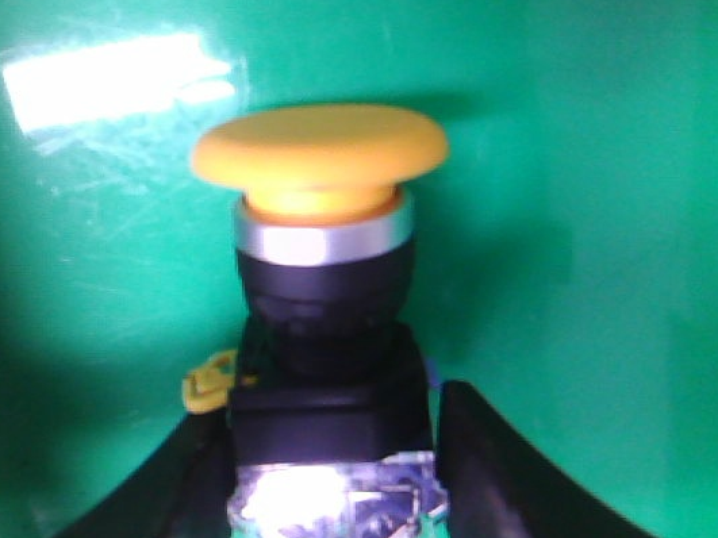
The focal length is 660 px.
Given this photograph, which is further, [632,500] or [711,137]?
[632,500]

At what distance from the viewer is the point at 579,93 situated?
119 millimetres

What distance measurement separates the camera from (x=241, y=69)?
11.1cm

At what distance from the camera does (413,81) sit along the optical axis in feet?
0.376

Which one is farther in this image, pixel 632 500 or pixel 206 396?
pixel 632 500

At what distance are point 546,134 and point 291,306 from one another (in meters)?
0.058

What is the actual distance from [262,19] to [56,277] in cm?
6.0

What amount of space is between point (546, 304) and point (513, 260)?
0.49 inches

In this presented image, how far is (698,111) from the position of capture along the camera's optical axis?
0.403 ft

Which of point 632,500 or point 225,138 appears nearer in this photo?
point 225,138

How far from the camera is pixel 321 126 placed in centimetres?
9.7

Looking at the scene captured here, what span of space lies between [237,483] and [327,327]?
31 mm

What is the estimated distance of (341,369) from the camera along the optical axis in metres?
0.102

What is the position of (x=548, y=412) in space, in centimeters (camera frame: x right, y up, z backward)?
(4.0, -3.0, -14.4)

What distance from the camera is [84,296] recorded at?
123 mm

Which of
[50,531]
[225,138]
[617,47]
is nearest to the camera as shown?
[225,138]

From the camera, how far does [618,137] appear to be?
0.123m

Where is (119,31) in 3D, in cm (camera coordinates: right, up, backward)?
(-3.9, 3.9, -10.7)

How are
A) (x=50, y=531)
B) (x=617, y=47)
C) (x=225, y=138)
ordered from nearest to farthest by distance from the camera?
(x=225, y=138)
(x=617, y=47)
(x=50, y=531)

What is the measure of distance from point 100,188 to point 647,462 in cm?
12.7

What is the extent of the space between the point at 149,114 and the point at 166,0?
19 millimetres

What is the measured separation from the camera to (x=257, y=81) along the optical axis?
0.367ft

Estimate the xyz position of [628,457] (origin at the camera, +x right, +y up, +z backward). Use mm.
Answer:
(58, -41, -149)
